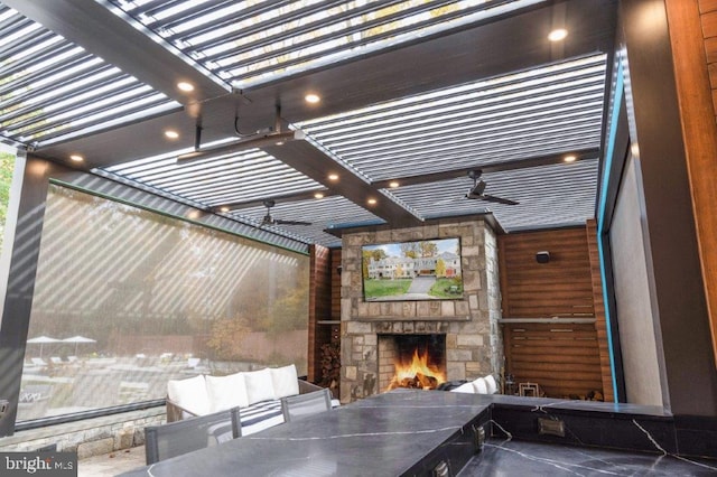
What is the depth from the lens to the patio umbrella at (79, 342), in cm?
427.0
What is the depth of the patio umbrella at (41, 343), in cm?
397.5
